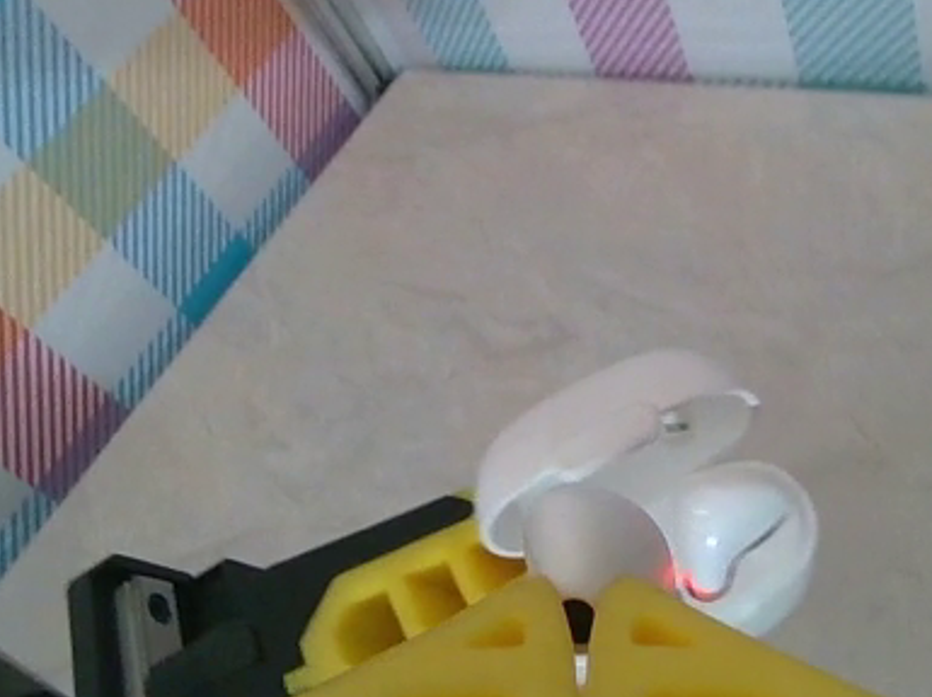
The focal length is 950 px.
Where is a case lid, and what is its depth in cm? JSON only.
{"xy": [659, 412], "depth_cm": 13.3}
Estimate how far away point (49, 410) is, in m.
0.72
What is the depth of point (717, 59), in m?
0.71
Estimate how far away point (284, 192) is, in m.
0.88
